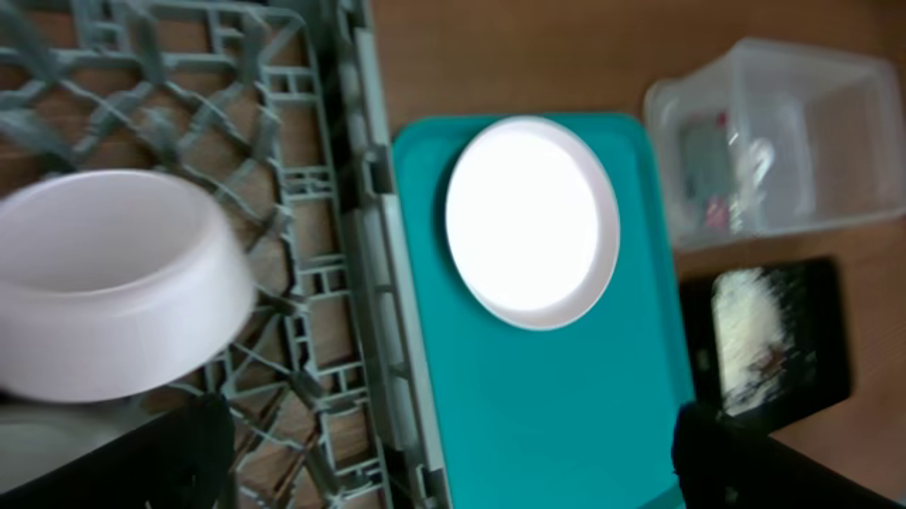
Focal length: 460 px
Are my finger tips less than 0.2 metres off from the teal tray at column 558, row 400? no
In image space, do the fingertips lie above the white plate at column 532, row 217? no
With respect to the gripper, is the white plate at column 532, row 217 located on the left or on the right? right
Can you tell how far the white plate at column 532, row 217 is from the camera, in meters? 0.419 metres
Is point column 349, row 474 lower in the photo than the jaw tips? yes
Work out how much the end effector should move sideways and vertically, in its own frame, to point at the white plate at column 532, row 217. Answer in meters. 0.071 metres to the right; 0.081 metres down
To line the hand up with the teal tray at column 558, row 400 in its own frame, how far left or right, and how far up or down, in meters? 0.096 metres to the right; 0.236 metres down
